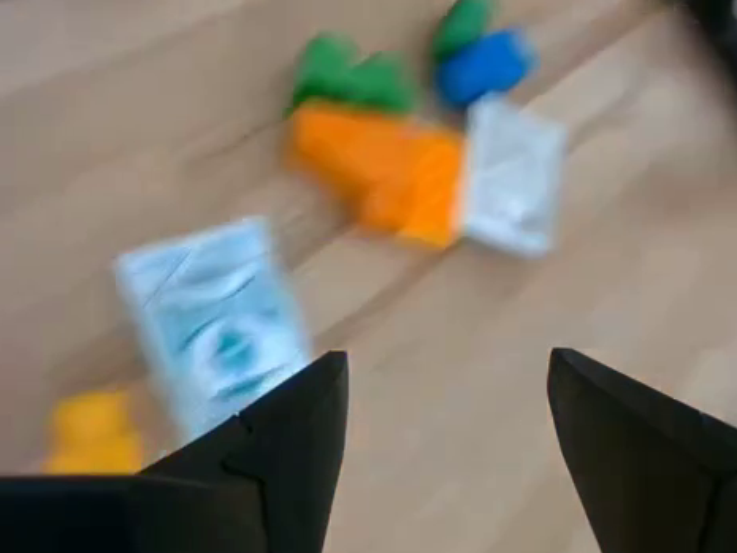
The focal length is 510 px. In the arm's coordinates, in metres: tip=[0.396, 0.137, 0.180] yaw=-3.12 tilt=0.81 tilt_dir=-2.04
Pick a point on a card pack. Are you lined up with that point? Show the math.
Card pack: at (213, 336)
Going straight down, the gripper lands at: (268, 418)
Offset right in the image ≈ -0.032 m
Offset up in the image ≈ 0.034 m
Image right, in the arm's axes = (cos(yaw), sin(yaw)) = (cos(-3.12), sin(-3.12)) = (-1.000, -0.022)
Image up, in the arm's axes = (-sin(yaw), cos(yaw)) = (0.022, -1.000)
Move = offset right * image right + offset up * image up = -0.032 * (-1.000, -0.022) + 0.034 * (0.022, -1.000) = (0.033, -0.033) m
Target = tip + move = (0.396, 0.137) + (0.033, -0.033) = (0.429, 0.104) m
Length of the move = sqrt(0.033^2 + (-0.033)^2) = 0.047 m
Lined up (within 0.02 m)? 0.047 >= 0.02, so no
